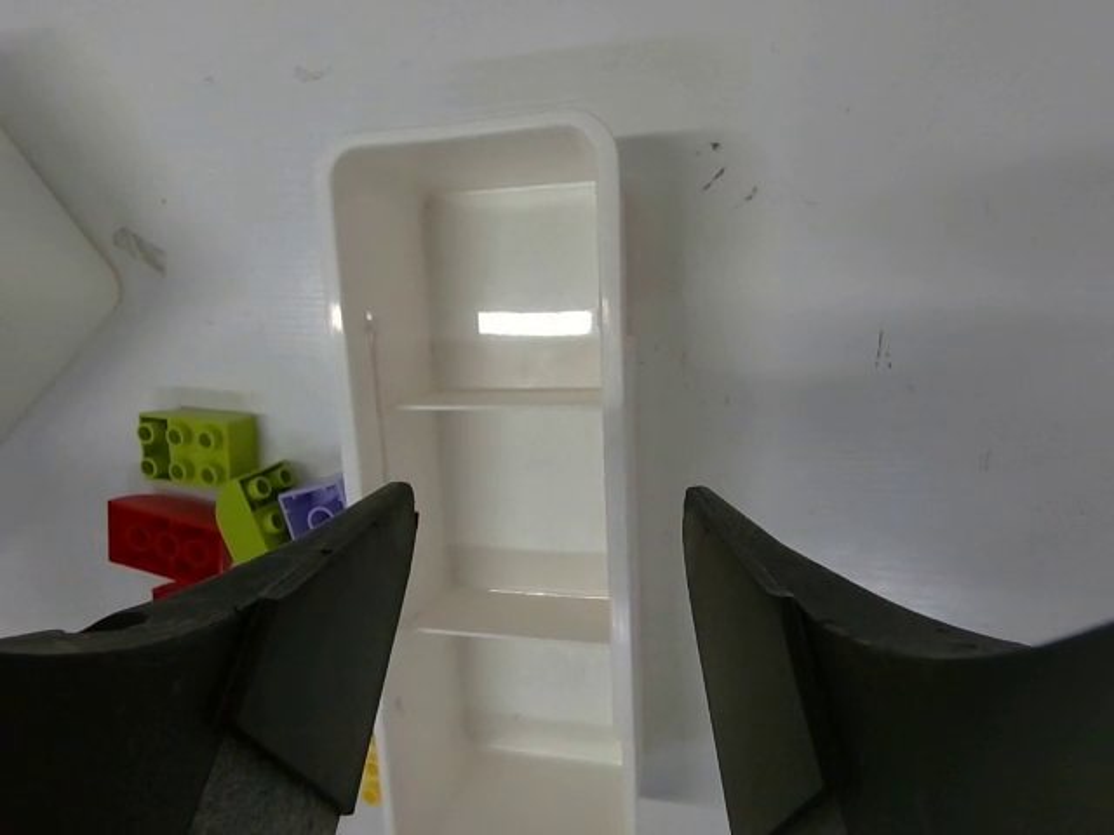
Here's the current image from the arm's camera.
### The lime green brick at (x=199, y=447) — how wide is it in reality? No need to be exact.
3 cm

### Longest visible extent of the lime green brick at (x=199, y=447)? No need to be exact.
5 cm

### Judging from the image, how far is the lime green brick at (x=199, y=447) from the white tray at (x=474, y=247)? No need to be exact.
15 cm

